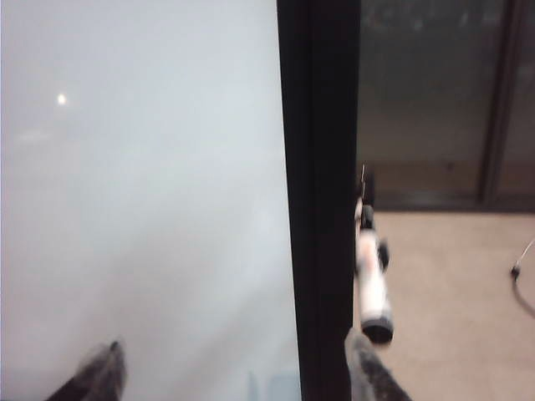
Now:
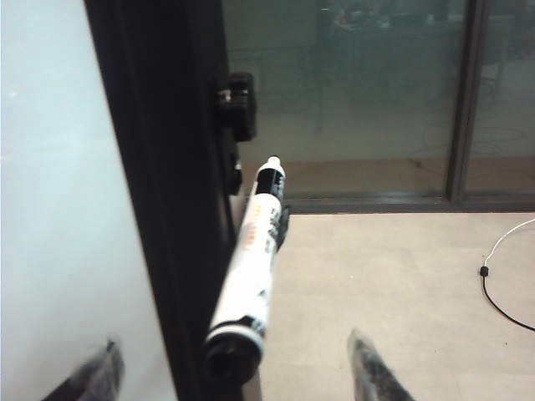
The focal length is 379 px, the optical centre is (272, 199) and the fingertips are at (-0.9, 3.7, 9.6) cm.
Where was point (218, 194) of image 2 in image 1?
[353, 243]
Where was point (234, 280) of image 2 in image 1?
[370, 292]
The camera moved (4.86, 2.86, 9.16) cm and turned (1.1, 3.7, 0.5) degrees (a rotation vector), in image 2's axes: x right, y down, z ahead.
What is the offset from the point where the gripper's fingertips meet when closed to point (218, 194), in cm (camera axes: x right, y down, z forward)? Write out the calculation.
Same point in image 1: (353, 243)
Lens distortion: small
Without the rotation = (353, 243) rotated by (-1.1, -3.7, -0.5) degrees = (328, 249)
Disparity in x = 328 - 218 = 110 px
Pixels from centre = 328 - 272 = 56 px
Depth = (focal length * move right - pixels from centre * move ahead) / disparity = (379 * 4.86 - 56 * 9.16) / 110 = (1841.94 - 512.96) / 110 = 1328.98 / 110 = 12.1 cm
Right of the camera = (x - centre x) * depth / focal length = (218 - 272) * 12.1 / 379 = -1.7 cm
Down from the camera = (y - centre y) * depth / focal length = (194 - 199) * 12.1 / 379 = -0.2 cm
Offset = (right, down, depth) - fingertips = (-1.7, -0.2, 12.1) - (-0.9, 3.7, 9.6) = (-0.8, -3.9, 2.5) cm
If I closed now, would that point be between the fingertips? no
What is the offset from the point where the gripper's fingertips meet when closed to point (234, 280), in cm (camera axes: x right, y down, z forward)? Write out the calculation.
Same point in image 1: (370, 292)
Lens distortion: small
Without the rotation = (370, 292) rotated by (-1.1, -3.7, -0.5) degrees = (346, 298)
Disparity in x = 346 - 234 = 112 px
Pixels from centre = 346 - 272 = 74 px
Depth = (focal length * move right - pixels from centre * move ahead) / disparity = (379 * 4.86 - 74 * 9.16) / 112 = (1841.94 - 677.84) / 112 = 1164.1 / 112 = 10.4 cm
Right of the camera = (x - centre x) * depth / focal length = (234 - 272) * 10.4 / 379 = -1.0 cm
Down from the camera = (y - centre y) * depth / focal length = (280 - 199) * 10.4 / 379 = 2.2 cm
Offset = (right, down, depth) - fingertips = (-1.0, 2.2, 10.4) - (-0.9, 3.7, 9.6) = (-0.1, -1.5, 0.8) cm
If I closed now, would that point be between the fingertips? maybe
